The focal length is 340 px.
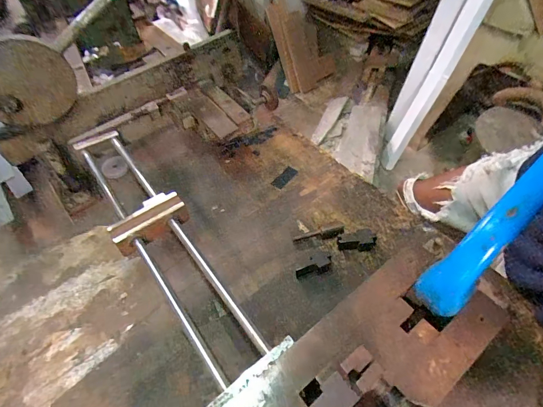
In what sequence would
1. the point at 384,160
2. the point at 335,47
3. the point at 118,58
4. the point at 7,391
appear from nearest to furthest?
the point at 7,391 → the point at 118,58 → the point at 384,160 → the point at 335,47

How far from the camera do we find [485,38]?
126.9 cm

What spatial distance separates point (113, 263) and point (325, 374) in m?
0.364

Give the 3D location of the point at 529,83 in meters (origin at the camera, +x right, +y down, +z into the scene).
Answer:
(0.971, -0.453, 1.252)

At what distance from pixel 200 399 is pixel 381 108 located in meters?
1.734

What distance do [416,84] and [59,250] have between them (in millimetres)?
1544

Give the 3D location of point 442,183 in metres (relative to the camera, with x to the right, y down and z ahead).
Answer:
(0.332, -0.041, 0.654)

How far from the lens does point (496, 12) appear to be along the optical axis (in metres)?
1.207

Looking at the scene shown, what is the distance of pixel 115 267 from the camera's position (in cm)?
51.3

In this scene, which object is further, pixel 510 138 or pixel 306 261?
pixel 510 138

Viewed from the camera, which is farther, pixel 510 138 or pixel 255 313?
pixel 510 138

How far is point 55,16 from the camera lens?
807mm

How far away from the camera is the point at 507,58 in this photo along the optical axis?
4.192 ft

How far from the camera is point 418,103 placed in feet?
4.986

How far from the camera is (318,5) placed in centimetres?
206.6

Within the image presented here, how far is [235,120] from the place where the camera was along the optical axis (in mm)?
525

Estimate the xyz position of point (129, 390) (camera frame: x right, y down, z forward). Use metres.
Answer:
(-0.170, 0.223, 0.414)

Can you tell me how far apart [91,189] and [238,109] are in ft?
0.933

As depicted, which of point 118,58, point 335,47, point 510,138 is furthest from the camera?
point 335,47

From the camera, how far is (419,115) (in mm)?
1527

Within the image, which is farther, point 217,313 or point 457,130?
point 457,130

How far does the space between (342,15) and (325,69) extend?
1.106 feet

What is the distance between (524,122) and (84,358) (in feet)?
4.649
